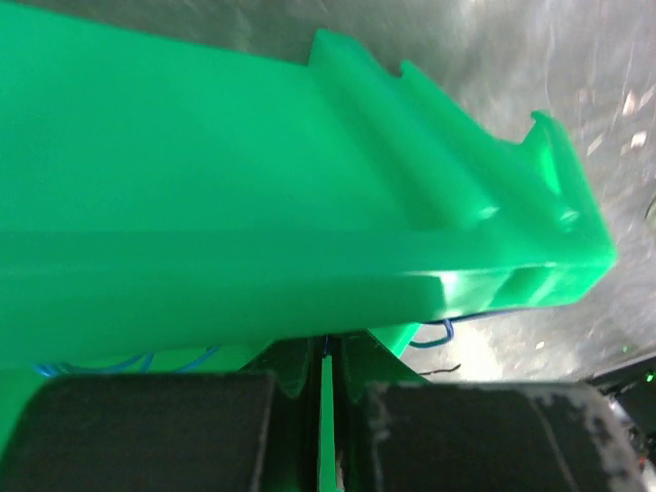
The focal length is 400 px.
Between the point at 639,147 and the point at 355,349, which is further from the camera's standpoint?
the point at 639,147

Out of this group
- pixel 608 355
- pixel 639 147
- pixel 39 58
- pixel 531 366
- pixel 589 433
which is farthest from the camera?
pixel 608 355

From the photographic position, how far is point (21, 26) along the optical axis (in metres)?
0.08

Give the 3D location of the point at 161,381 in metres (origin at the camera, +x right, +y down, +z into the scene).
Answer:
(-0.015, 0.011, 0.034)

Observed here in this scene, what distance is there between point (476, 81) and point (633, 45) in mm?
56

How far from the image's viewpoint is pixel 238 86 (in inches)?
3.66

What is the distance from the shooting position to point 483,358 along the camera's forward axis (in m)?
0.30

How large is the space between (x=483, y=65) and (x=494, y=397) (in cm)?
11.1

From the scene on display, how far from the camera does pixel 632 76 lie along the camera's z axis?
138 mm

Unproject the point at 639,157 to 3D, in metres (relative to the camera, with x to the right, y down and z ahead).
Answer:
(0.133, -0.039, 0.174)

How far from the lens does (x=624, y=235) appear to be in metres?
0.23

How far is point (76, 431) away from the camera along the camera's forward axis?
0.03 m

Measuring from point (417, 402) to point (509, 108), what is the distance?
126mm

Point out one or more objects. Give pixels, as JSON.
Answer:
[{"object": "blue wire", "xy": [449, 329]}, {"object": "thin green wall", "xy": [326, 411]}]

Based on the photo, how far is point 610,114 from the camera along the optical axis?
148 millimetres

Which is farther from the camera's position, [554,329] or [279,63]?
[554,329]

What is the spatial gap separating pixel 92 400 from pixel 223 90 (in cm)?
7.6

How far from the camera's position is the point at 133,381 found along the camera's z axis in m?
0.03
